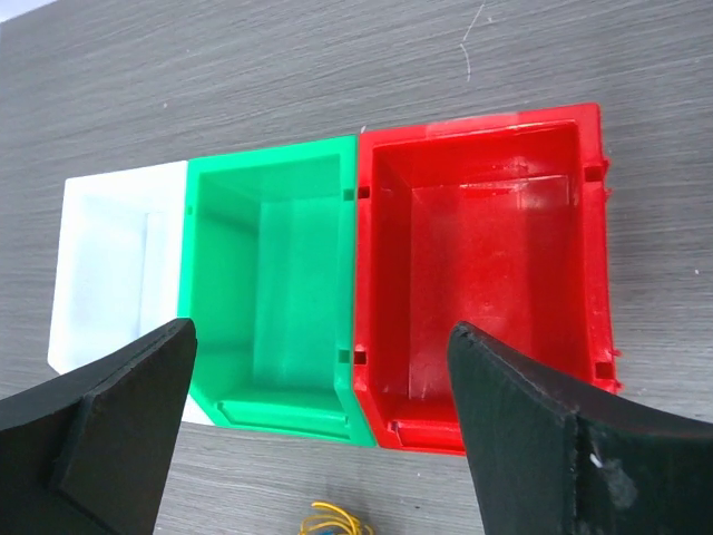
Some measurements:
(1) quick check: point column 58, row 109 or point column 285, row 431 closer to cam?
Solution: Point column 285, row 431
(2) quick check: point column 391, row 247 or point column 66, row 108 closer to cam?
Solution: Point column 391, row 247
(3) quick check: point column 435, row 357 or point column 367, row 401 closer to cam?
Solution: Point column 367, row 401
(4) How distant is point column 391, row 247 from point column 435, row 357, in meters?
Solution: Around 0.08 metres
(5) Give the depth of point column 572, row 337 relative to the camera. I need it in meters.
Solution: Around 0.28 metres
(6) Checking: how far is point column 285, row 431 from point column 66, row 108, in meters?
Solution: Around 0.42 metres
